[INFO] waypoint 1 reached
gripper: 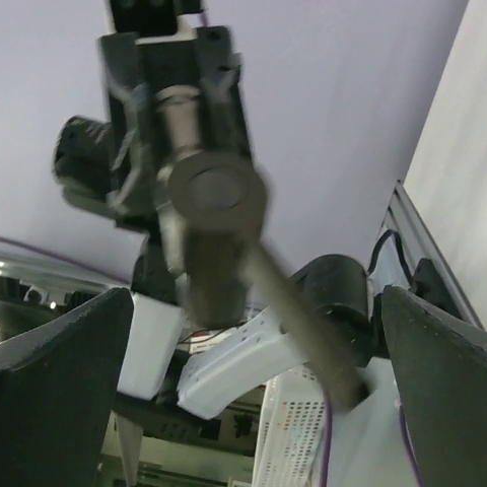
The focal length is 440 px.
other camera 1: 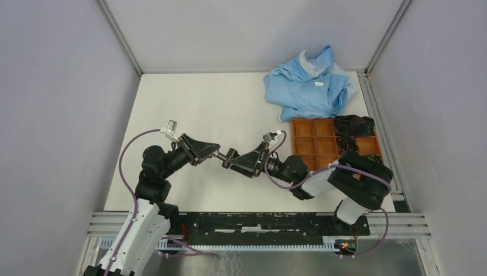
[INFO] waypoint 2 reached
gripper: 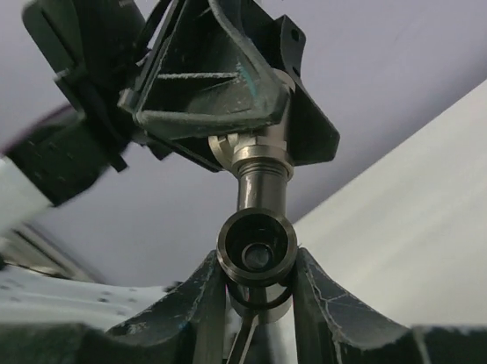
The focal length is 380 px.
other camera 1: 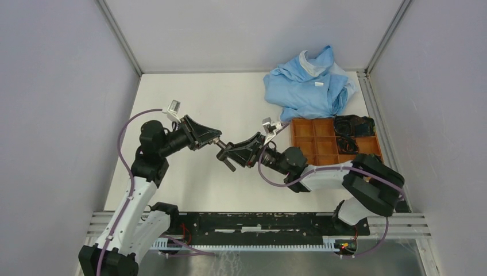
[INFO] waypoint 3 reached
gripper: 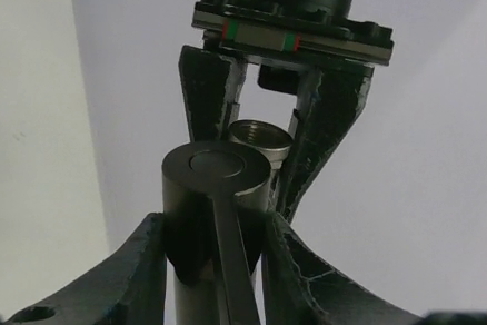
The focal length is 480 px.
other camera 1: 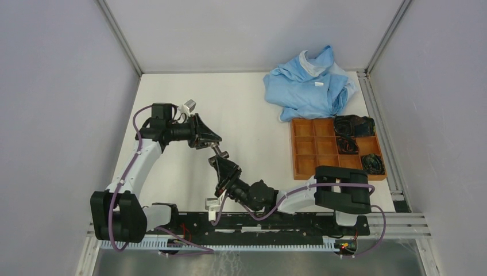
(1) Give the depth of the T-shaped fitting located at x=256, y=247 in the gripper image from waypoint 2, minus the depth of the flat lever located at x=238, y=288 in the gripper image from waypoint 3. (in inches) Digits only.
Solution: 1.5
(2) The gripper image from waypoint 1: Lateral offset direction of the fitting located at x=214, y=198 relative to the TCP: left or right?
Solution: left
